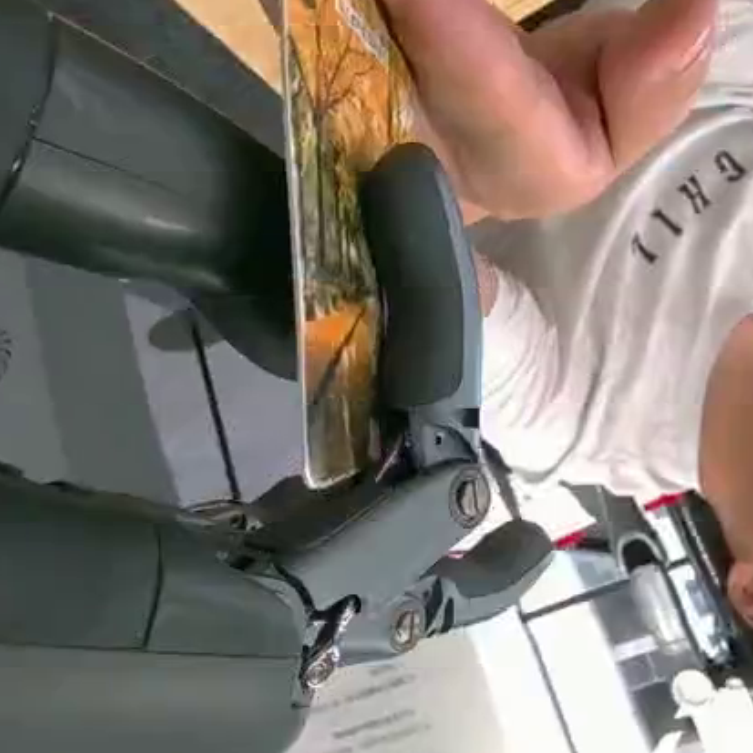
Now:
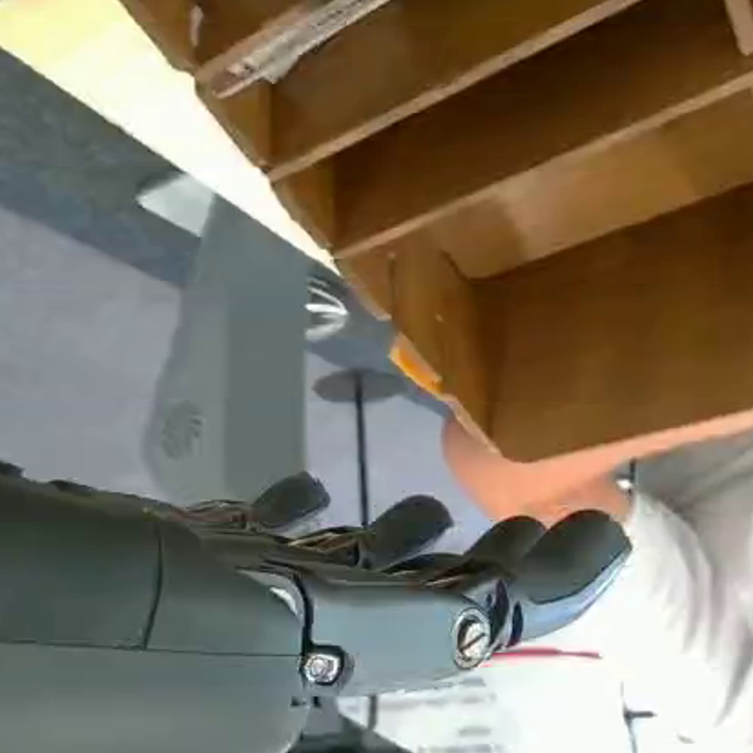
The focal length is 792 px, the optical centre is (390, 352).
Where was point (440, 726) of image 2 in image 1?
[344, 673]
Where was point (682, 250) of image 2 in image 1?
out of view
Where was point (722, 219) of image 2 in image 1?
out of view
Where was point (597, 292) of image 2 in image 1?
out of view
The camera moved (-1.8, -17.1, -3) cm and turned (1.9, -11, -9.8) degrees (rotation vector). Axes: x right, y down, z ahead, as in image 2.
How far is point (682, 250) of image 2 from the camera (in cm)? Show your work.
Match in image 1: out of view, so can't triangulate
Depth ≈ 21.9 cm
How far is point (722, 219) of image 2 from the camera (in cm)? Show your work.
Match in image 1: out of view, so can't triangulate
Depth ≈ 21.5 cm
